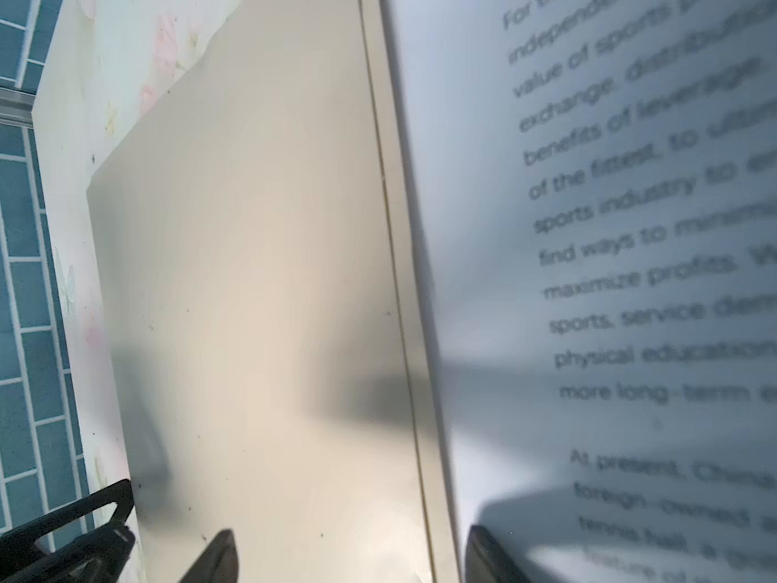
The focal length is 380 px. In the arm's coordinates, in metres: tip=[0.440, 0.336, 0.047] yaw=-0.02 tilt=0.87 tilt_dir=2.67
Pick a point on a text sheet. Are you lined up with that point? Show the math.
Text sheet: pixel (672, 271)
Where the gripper would land if lowered straight down: (392, 511)
Gap right in the image ≈ 0.056 m
Gap up in the image ≈ 0.063 m
Image right, in the arm's axes = (cos(yaw), sin(yaw)) = (cos(-0.02), sin(-0.02)) = (1.000, -0.020)
Image up, in the arm's axes = (-sin(yaw), cos(yaw)) = (0.020, 1.000)
Move = gap right * image right + gap up * image up = 0.056 * (1.000, -0.020) + 0.063 * (0.020, 1.000) = (0.057, 0.062) m
Goal = tip + move = (0.440, 0.336) + (0.057, 0.062) = (0.497, 0.398) m
Length of the move = sqrt(0.057^2 + 0.062^2) = 0.084 m
Lined up (within 0.02 m)? 0.084 >= 0.02, so no
